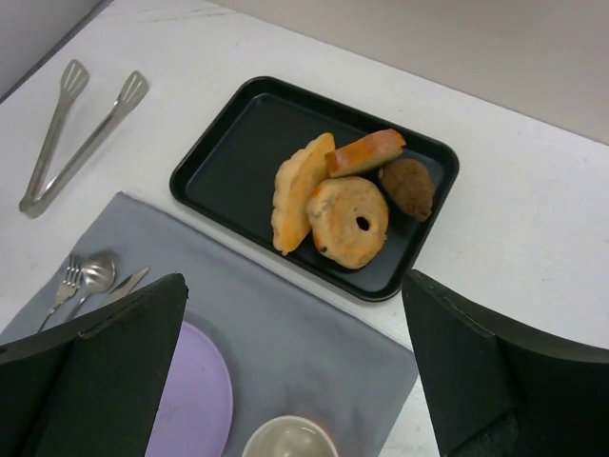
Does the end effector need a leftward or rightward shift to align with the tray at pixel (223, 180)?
Left, judging by the image.
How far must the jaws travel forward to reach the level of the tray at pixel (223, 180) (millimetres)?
315 mm along the approach axis.
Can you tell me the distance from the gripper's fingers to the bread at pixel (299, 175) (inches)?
Roughly 12.1 in.
